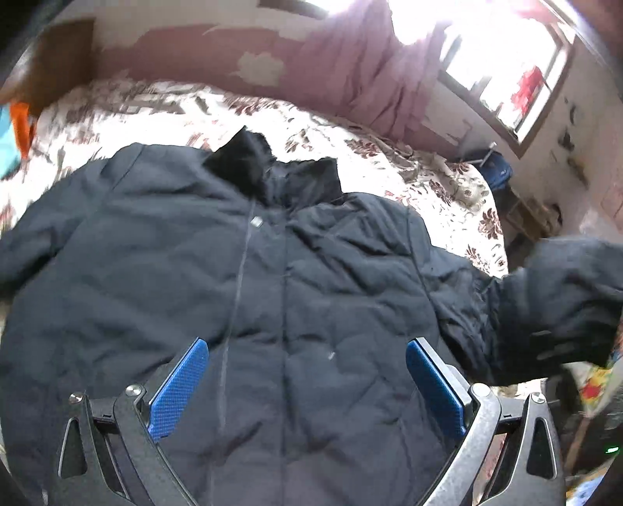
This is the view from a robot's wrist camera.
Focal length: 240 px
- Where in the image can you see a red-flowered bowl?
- There isn't a red-flowered bowl in this view.
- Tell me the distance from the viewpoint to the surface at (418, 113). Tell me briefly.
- Roughly 35.5 inches from the viewpoint.
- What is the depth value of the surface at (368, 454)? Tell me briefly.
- Roughly 6.1 inches from the viewpoint.
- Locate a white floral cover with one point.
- (428, 171)
